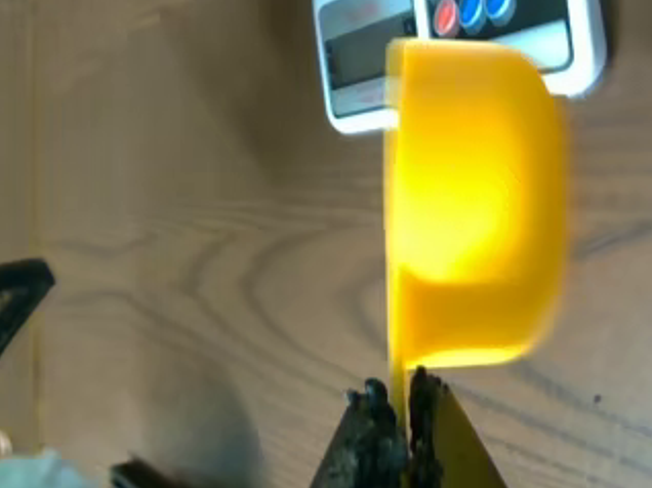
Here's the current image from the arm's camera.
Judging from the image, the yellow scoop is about 0.052 m long.
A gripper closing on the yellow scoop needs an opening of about 0.028 m.
